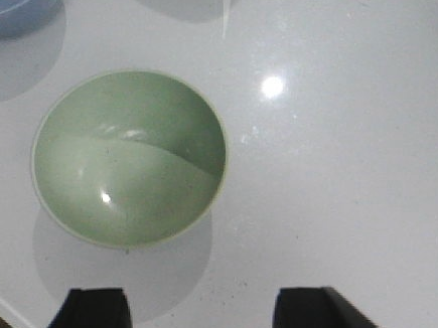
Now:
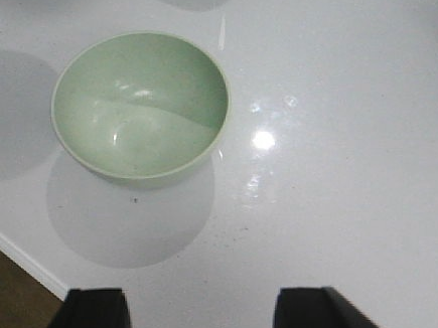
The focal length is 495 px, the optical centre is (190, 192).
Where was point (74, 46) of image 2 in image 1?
[59, 69]
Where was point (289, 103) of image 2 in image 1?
[294, 135]
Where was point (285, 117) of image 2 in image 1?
[289, 152]
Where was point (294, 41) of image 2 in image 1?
[302, 60]
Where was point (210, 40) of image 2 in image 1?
[209, 60]
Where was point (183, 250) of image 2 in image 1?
[177, 308]
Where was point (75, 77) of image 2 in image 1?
[57, 123]
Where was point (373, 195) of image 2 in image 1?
[382, 246]
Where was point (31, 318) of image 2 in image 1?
hidden
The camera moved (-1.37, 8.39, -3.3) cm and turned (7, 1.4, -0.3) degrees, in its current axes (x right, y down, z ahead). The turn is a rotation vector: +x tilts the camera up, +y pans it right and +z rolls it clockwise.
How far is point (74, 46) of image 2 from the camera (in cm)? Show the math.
In image 1: (59, 69)
Lens distortion: small
With the camera's turn undone = (59, 69) rotated by (-7, -1.4, 0.3) degrees = (50, 130)
Shift in y = 130 - 46 = 84 px
Pixels from centre = 130 - 192 = -62 px
Depth = (focal length × move down - pixels from centre × move ahead) / shift = (495 × 8.39 - (-62) × (-3.3)) / 84 = (4153.05 - 204.6) / 84 = 3948.45 / 84 = 47.0 cm
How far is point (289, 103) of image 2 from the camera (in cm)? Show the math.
In image 1: (294, 135)
Lens distortion: small
With the camera's turn undone = (294, 135) rotated by (-7, -1.4, 0.3) degrees = (281, 196)
Shift in y = 196 - 103 = 93 px
Pixels from centre = 196 - 192 = 4 px
Depth = (focal length × move down - pixels from centre × move ahead) / shift = (495 × 8.39 - 4 × (-3.3)) / 93 = (4153.05 - (-13.2)) / 93 = 4166.25 / 93 = 44.8 cm
